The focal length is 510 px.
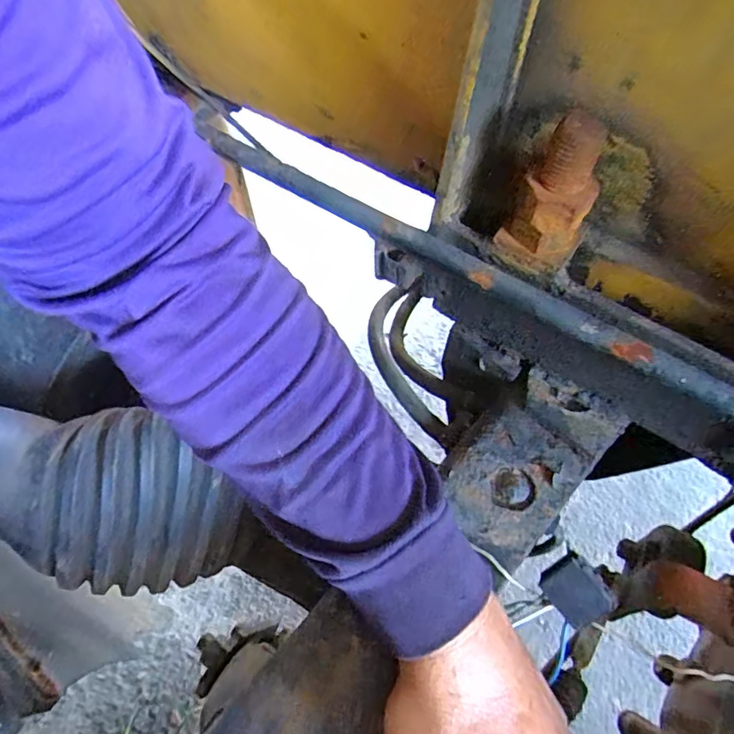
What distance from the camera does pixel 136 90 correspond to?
19.8cm

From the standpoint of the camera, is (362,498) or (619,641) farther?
(619,641)

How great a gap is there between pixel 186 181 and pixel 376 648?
0.804 feet

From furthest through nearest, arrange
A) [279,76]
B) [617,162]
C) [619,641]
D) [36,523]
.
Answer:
1. [619,641]
2. [279,76]
3. [36,523]
4. [617,162]

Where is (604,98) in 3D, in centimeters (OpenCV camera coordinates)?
(10.7, -12.1, 23.1)

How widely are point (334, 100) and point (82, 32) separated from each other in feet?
0.625

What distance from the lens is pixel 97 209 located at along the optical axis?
0.640 ft

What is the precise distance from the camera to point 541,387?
13.04 inches

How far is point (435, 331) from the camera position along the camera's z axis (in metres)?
0.702

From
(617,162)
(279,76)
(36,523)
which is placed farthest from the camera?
(279,76)

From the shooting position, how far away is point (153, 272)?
0.703 feet

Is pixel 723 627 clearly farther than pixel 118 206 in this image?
Yes

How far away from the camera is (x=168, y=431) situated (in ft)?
0.993

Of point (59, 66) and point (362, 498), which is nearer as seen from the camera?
point (59, 66)

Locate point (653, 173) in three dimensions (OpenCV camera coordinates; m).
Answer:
(0.139, -0.093, 0.247)

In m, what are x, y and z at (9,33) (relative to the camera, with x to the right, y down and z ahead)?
(-0.108, -0.101, 0.155)

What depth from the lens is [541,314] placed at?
0.848 feet

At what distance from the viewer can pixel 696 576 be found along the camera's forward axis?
0.380 metres

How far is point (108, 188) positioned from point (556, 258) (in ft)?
0.699

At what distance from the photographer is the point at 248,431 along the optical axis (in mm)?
227

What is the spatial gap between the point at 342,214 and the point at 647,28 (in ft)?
0.535

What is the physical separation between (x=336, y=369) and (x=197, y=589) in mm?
777

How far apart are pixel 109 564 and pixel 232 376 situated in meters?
0.161
